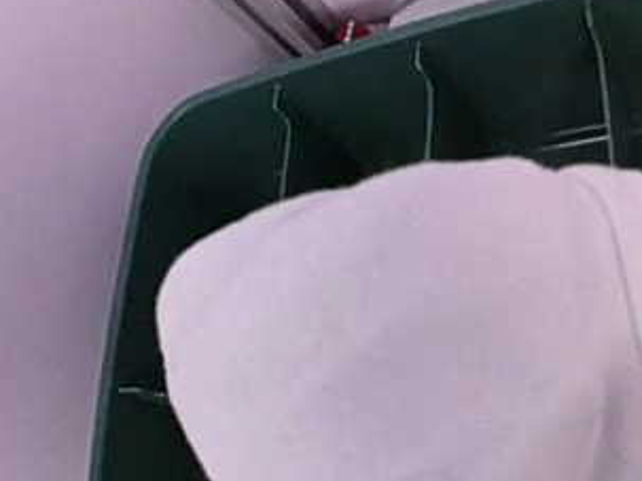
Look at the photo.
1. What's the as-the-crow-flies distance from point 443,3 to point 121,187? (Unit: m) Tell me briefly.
The direct distance between point 443,3 and point 121,187 works out to 0.183m.
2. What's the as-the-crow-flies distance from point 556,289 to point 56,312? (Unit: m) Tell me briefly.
The direct distance between point 556,289 and point 56,312 works out to 0.267m.
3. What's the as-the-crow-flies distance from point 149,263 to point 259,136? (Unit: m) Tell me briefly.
The direct distance between point 149,263 and point 259,136 works out to 0.068m.
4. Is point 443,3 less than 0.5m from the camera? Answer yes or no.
Yes.
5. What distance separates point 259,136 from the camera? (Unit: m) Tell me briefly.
The camera is separated from point 259,136 by 0.293m.
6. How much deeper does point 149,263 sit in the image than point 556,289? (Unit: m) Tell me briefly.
The distance from the camera to point 149,263 exceeds that to point 556,289 by 0.207m.
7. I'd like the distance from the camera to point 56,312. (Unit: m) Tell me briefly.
The distance from the camera to point 56,312 is 0.298m.
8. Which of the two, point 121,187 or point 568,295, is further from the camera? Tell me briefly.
Given point 121,187 and point 568,295, the farther one from the lens is point 121,187.
